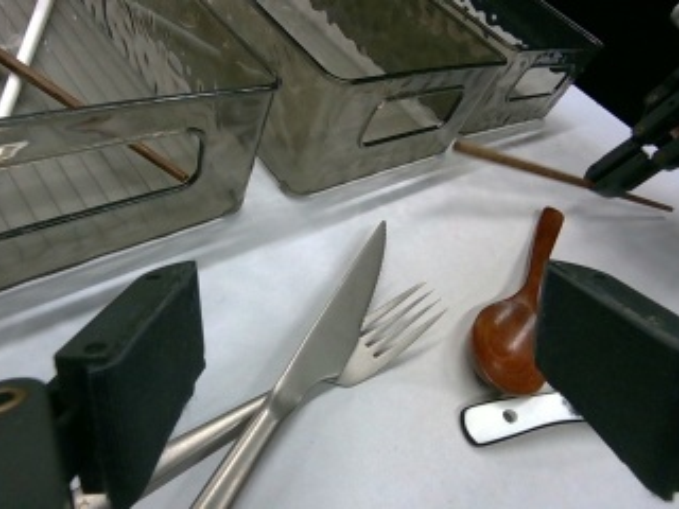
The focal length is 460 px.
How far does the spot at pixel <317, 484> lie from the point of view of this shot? 0.169 m
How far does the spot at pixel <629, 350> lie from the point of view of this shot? 0.075 m
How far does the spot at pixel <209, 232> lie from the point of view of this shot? 0.225 m
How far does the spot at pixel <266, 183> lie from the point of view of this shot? 0.260 m
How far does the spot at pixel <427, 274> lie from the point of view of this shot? 0.259 m
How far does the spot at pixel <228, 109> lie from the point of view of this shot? 0.177 m
